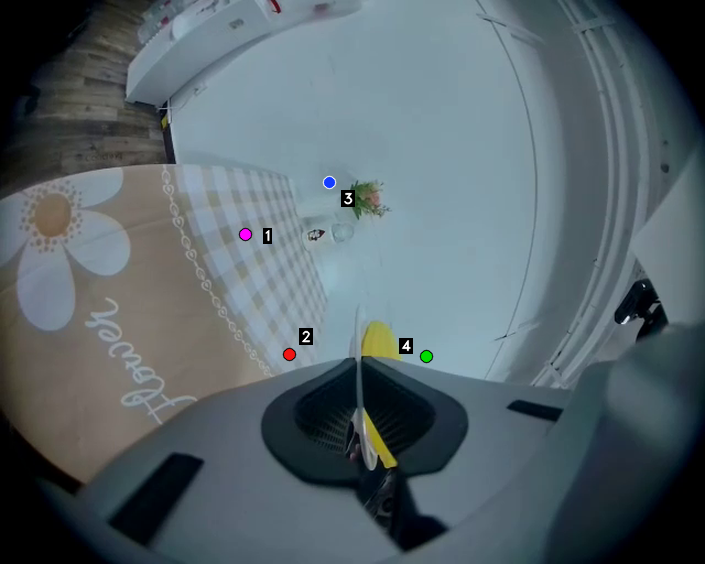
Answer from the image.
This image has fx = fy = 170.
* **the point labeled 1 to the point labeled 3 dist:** 507 mm.
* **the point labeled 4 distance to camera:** 1093 mm.
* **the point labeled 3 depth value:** 676 mm.
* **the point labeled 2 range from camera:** 365 mm.
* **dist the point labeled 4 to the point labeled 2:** 1082 mm.
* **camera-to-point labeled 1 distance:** 312 mm.
